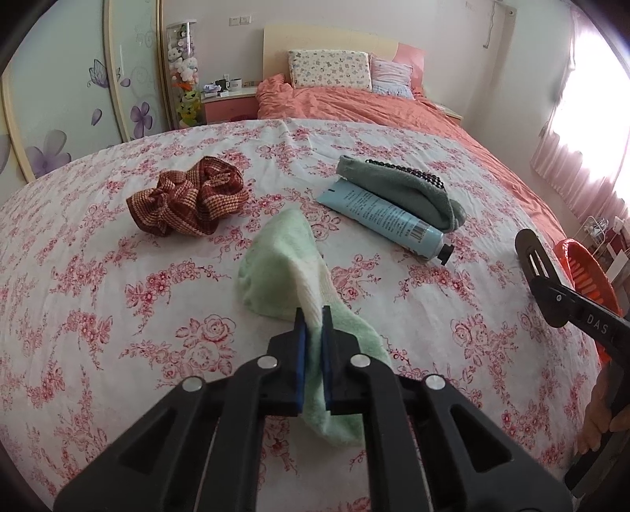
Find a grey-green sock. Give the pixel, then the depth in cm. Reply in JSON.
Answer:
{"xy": [410, 189], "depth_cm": 18.4}

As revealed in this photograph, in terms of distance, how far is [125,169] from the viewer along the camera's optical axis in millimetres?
234

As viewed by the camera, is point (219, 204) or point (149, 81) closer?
point (219, 204)

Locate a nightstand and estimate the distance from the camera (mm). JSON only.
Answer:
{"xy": [228, 102], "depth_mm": 1460}

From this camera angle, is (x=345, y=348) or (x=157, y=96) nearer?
(x=345, y=348)

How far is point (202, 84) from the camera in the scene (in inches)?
59.83

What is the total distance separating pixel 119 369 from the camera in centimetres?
9.7

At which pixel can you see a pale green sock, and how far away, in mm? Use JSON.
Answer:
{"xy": [282, 264], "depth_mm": 122}

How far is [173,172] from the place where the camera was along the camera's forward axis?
0.17m

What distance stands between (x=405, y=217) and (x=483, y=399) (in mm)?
141

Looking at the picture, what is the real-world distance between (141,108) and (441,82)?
9.354 ft

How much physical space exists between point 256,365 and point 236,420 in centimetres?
2.4

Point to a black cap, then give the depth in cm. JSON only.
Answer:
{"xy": [445, 254], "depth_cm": 15.7}

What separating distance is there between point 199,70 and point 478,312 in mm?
2338

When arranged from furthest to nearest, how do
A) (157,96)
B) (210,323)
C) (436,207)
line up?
(157,96)
(436,207)
(210,323)

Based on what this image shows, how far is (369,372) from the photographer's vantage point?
0.07 meters

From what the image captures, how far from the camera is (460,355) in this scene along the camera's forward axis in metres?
0.12

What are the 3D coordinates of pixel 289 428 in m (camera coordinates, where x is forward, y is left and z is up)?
(0.095, 0.011, -0.083)

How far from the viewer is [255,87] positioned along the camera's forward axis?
5.272 ft

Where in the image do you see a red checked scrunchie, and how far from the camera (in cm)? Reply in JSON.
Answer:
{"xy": [189, 195], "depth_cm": 14.5}

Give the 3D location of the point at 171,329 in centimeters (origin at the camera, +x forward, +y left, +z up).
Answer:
(12.0, 8.4, -4.2)

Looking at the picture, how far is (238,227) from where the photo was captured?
0.18 meters
